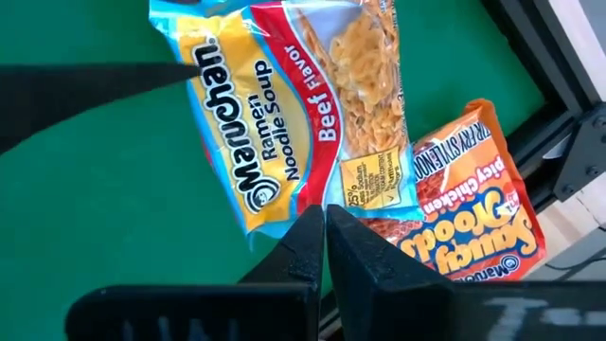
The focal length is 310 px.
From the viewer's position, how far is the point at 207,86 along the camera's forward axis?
15.2cm

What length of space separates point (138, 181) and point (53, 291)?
129 millimetres

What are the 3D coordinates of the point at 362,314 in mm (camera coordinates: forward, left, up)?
(66, -13, -31)

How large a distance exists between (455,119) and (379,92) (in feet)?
0.243

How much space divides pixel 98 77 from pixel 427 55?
175mm

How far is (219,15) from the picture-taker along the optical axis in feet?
0.469

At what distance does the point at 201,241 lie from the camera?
9.18 inches

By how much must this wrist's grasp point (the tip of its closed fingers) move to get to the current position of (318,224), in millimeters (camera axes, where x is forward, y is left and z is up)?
(-22, 5, 3)

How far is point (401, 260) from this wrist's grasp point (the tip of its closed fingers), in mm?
45

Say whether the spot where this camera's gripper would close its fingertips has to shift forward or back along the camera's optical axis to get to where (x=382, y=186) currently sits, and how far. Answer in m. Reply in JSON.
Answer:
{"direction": "forward", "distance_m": 0.063}

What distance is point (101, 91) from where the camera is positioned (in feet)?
0.289

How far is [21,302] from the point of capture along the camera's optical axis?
23.8 centimetres

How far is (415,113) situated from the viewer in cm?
20.5

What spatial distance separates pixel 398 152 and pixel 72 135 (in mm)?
189

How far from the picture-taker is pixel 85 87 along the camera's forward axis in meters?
0.084

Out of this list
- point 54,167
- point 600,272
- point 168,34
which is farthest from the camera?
point 600,272

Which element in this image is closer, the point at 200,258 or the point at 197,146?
the point at 197,146

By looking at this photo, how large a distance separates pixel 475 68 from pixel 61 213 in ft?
0.954

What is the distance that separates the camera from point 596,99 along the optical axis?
0.205 metres

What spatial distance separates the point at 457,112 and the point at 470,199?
61 millimetres

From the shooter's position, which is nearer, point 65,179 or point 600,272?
point 65,179

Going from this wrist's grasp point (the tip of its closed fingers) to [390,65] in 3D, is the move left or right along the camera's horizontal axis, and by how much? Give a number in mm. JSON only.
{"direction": "right", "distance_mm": 33}

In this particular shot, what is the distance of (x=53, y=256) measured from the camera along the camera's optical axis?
22.1 centimetres

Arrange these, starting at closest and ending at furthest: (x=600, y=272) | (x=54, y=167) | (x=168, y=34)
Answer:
(x=168, y=34) → (x=54, y=167) → (x=600, y=272)

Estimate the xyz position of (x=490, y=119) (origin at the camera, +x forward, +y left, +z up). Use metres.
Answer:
(0.189, -0.118, 0.032)

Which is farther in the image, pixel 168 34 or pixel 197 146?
pixel 197 146

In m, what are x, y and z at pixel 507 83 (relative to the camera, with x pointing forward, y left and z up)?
(0.205, -0.141, 0.059)
